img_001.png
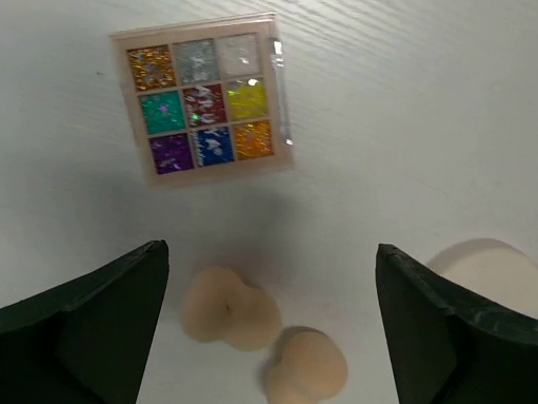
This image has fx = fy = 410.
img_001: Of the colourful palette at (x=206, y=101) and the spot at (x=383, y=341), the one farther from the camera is the spot at (x=383, y=341).
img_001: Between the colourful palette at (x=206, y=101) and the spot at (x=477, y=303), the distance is 14 cm.
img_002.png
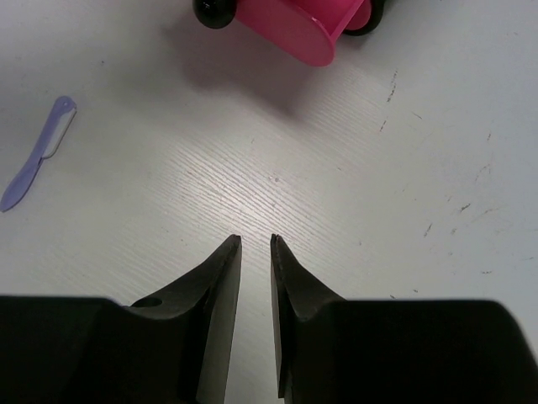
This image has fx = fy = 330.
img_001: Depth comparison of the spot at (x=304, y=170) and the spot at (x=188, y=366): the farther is the spot at (x=188, y=366).
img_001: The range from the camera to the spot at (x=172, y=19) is 18 cm.
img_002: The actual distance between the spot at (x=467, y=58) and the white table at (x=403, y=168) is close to 15 cm.
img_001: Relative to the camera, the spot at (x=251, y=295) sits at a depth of 21 cm.
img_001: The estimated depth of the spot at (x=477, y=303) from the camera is 9 cm.
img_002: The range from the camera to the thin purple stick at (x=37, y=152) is 27 cm.
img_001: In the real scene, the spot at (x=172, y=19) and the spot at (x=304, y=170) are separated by 9 cm, point to point.
